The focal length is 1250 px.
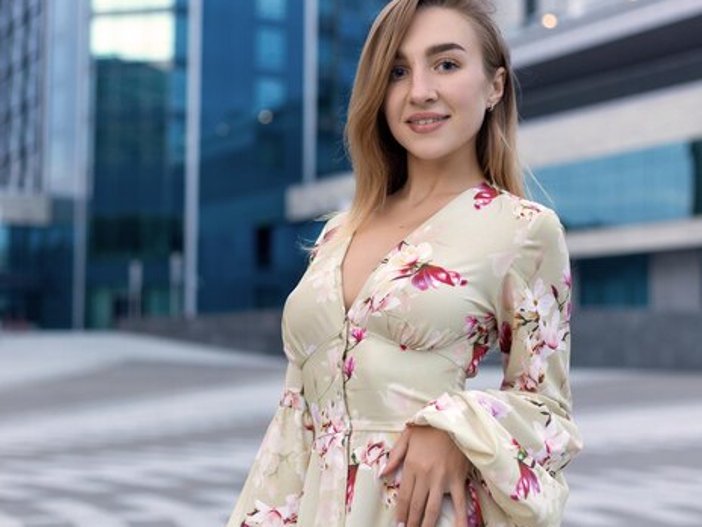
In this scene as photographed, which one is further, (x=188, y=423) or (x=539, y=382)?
(x=188, y=423)

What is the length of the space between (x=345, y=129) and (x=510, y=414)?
32.1 inches

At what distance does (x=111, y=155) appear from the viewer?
61.5 metres

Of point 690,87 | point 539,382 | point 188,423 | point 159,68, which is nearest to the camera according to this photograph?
point 539,382

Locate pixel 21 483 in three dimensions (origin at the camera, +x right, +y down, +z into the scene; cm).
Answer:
(-272, 182, 1031)

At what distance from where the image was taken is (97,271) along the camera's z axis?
6206 cm

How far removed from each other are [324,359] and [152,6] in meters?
60.0

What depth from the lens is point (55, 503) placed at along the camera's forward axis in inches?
361

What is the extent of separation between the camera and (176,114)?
60241 mm

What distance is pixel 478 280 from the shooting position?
238 cm

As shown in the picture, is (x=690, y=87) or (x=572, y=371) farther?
(x=690, y=87)

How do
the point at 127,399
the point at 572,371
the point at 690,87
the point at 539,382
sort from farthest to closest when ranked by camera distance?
the point at 690,87 > the point at 572,371 > the point at 127,399 > the point at 539,382

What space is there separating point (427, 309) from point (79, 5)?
61957 mm

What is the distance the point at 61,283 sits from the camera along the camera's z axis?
63.0m

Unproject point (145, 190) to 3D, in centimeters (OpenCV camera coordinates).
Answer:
(-1003, -359, 6084)

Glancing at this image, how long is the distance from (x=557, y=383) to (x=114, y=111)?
2368 inches

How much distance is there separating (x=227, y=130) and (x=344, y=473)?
58923 millimetres

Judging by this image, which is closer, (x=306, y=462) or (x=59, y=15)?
(x=306, y=462)

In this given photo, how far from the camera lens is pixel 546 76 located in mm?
49813

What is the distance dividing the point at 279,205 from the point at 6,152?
2325 cm

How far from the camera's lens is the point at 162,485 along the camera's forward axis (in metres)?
9.98

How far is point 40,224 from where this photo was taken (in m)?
64.3

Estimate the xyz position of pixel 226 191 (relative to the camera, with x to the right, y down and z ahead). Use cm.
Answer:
(-611, -352, 6088)
